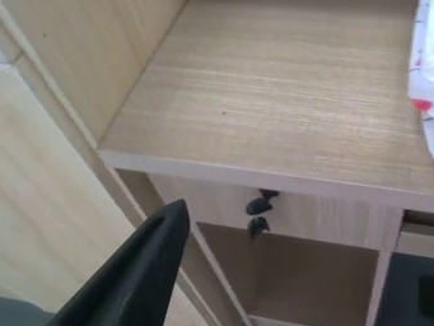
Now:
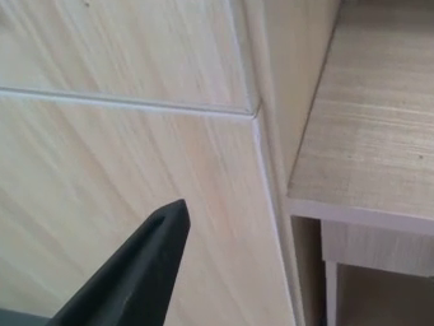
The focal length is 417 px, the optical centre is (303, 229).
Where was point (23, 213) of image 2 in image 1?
out of view
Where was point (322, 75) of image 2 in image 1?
[159, 45]
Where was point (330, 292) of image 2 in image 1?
[207, 254]
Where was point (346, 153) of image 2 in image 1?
[159, 111]
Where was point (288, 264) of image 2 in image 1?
[135, 218]
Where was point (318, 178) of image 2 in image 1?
[128, 132]
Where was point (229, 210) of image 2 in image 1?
[50, 162]
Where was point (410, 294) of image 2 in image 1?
[325, 268]
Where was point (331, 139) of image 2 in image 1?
[149, 99]
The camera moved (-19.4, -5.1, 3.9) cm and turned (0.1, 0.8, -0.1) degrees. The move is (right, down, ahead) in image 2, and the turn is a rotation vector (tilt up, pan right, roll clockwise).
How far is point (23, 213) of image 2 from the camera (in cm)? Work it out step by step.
In image 1: out of view, so can't triangulate
Depth by eye ~ 44.3 cm
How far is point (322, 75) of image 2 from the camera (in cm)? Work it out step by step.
In image 1: (159, 45)
Lens distortion: small
Without the rotation = (159, 45) rotated by (-0.1, -0.8, 0.1) degrees = (153, 45)
Shift in x = 153 - 322 = -169 px
Pixels from centre = 153 - 303 = -150 px
Depth = (focal length * move right - pixels from centre * move ahead) / shift = (417 * (-19.4) - (-150) * 3.9) / (-169) = (-8089.8 - (-585)) / (-169) = -7504.8 / (-169) = 44.4 cm
